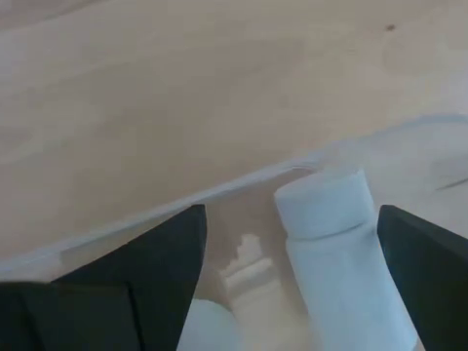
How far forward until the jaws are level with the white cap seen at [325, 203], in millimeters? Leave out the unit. 11
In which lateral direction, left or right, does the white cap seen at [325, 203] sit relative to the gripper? right
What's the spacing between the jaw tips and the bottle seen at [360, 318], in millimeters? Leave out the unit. 48
